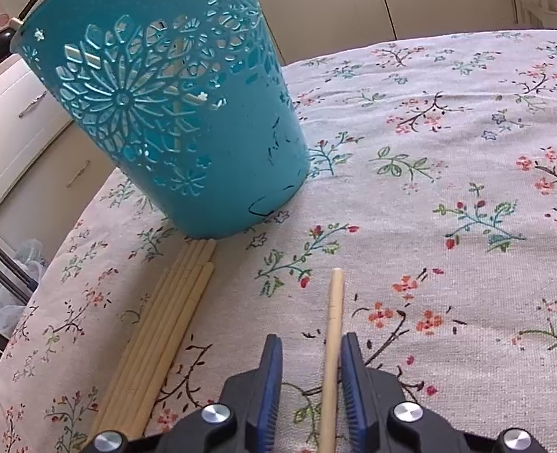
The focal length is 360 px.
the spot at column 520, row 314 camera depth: 10.7 cm
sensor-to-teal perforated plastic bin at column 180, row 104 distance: 15.1 cm
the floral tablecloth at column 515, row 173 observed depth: 15.3 cm
